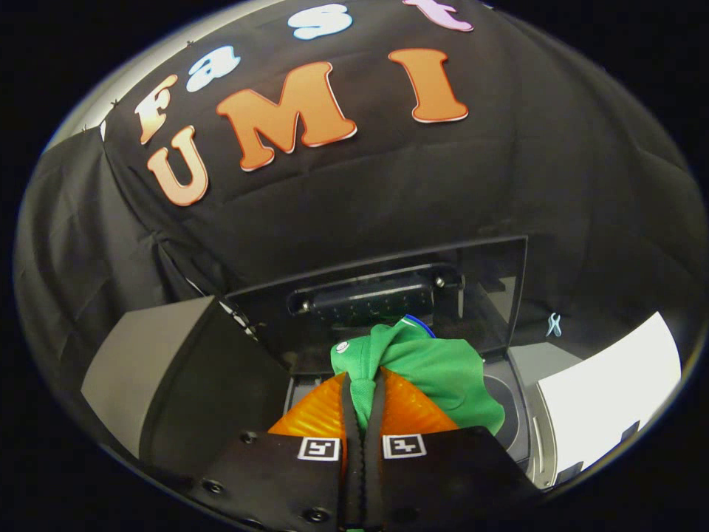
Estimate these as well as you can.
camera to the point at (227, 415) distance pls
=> 9.4 inches.
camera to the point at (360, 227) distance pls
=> 30.0 inches.
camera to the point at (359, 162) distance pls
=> 25.0 inches.
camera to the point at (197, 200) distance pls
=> 29.9 inches.
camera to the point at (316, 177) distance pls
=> 26.6 inches.
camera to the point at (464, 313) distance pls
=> 11.1 inches.
